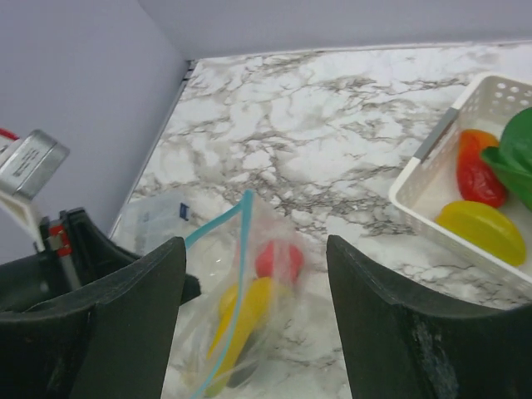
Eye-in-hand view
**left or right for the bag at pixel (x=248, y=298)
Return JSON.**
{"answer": "left"}

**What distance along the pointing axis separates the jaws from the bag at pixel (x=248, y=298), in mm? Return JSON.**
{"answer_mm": 89}

